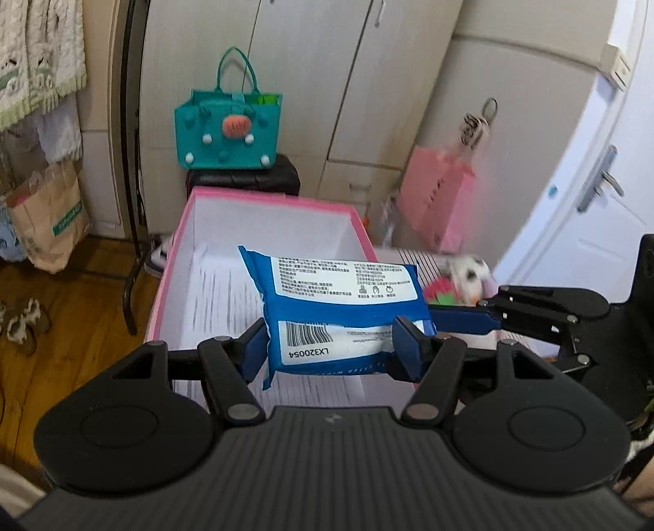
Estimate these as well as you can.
Can you tell me whether point (118, 372) or point (244, 47) is closer to the camera?
A. point (118, 372)
B. point (244, 47)
A. point (118, 372)
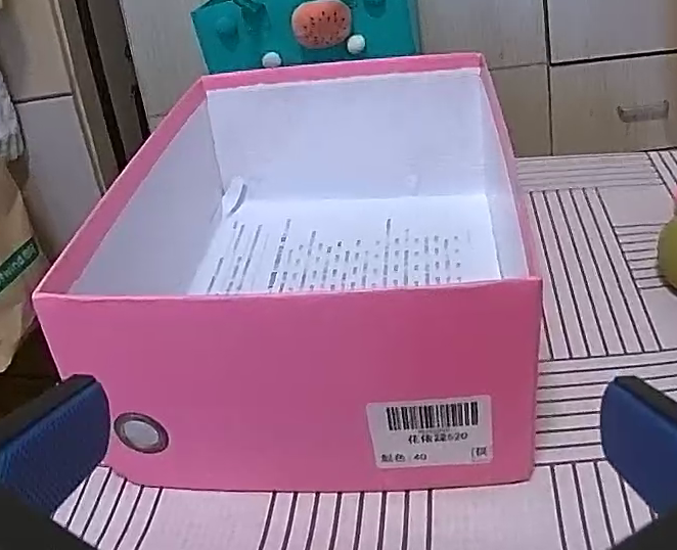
Can you tell me whether point (425, 398) or point (99, 239) is closer to the camera?
A. point (99, 239)
B. point (425, 398)
B. point (425, 398)
